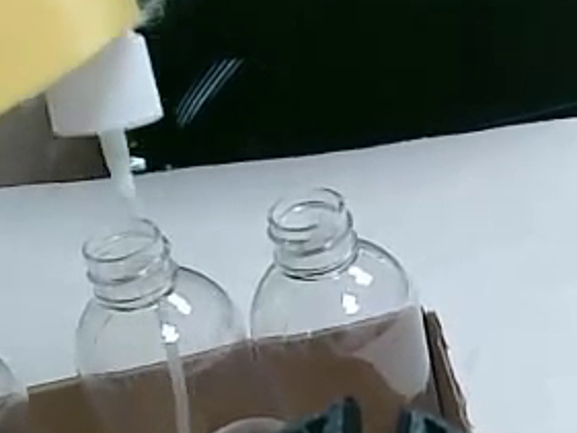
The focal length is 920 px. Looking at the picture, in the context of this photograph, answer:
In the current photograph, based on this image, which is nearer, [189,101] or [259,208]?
[259,208]

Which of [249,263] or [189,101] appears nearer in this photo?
[249,263]

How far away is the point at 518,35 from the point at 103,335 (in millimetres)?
498

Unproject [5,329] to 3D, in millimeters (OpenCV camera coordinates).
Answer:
(-127, 52, 437)

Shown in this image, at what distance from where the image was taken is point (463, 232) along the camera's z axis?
423 millimetres

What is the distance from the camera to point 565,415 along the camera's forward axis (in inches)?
12.20

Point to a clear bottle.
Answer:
(138,327)

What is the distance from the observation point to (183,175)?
538 mm

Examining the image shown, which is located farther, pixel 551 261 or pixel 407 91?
pixel 407 91

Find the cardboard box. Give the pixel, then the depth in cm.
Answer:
(352, 360), 22.6 cm

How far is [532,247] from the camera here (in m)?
0.401

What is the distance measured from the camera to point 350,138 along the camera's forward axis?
709 millimetres

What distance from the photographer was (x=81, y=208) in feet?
1.732

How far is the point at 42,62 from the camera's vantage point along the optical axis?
0.534 ft

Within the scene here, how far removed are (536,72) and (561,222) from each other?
0.957 ft

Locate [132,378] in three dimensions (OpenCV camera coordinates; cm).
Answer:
(-3.8, 4.0, 23.1)

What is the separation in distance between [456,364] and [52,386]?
0.146m

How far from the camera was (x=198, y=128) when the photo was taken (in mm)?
722

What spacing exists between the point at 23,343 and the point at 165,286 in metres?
0.221
